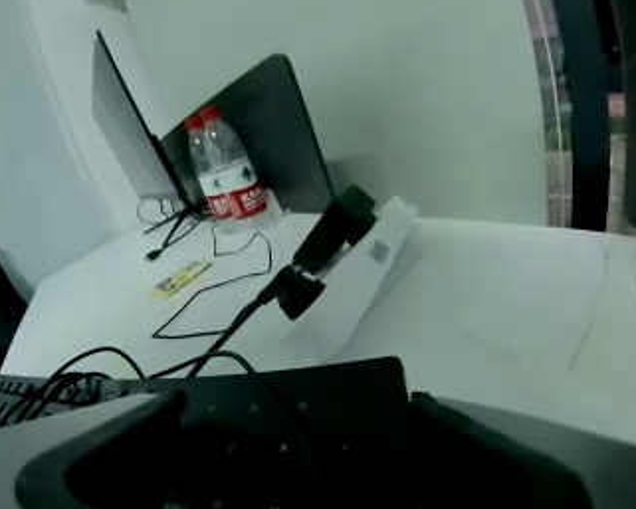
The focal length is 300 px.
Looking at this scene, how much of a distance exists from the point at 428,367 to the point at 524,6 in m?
0.462

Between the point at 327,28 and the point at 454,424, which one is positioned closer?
the point at 454,424

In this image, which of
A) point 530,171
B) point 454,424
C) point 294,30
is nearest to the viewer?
point 454,424

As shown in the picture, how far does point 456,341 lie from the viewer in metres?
0.188

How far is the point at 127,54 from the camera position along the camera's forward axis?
0.950 meters

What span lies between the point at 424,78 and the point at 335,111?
0.202 meters

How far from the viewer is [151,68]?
97.6 centimetres

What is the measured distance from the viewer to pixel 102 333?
1.150 ft

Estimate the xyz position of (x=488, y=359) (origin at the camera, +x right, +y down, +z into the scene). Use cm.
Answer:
(10.5, 6.4, 16.6)

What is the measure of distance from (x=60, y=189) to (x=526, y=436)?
1.365 metres

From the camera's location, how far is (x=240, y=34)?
61.4 centimetres

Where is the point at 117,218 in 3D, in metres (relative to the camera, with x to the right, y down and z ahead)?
(-0.810, -0.144, 1.057)

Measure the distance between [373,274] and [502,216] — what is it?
36.5 centimetres

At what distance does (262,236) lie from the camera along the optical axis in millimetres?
477

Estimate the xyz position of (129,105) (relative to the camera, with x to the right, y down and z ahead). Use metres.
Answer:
(-0.339, -0.272, 0.448)

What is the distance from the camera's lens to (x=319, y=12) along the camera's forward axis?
18.47 inches

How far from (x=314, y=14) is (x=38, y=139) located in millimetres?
1099

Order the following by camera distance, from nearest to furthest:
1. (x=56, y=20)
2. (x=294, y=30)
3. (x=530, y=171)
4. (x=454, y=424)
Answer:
1. (x=454, y=424)
2. (x=530, y=171)
3. (x=294, y=30)
4. (x=56, y=20)

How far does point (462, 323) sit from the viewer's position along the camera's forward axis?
19.9 cm

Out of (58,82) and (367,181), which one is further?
(58,82)

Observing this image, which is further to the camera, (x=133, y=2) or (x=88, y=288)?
(x=133, y=2)

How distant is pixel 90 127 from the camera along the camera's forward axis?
929mm

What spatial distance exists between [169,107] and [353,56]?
882mm
